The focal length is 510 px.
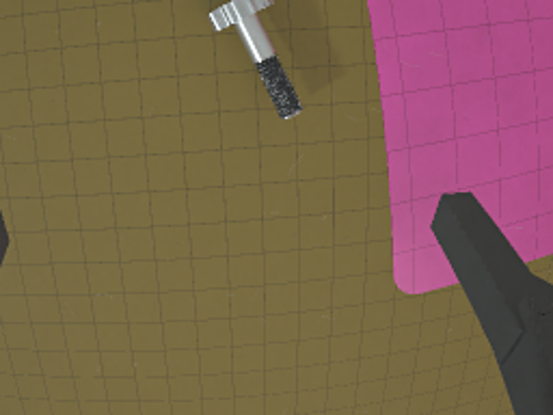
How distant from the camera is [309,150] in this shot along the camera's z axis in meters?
0.242

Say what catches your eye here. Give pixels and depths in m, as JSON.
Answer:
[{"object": "bolt", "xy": [260, 46], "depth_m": 0.205}]

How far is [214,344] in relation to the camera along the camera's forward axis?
266mm

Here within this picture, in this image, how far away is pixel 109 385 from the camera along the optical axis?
266 millimetres

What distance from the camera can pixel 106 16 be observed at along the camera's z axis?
0.209m

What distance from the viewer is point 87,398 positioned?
0.267 metres

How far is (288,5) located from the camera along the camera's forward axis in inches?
8.68

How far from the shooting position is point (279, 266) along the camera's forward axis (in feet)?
0.845
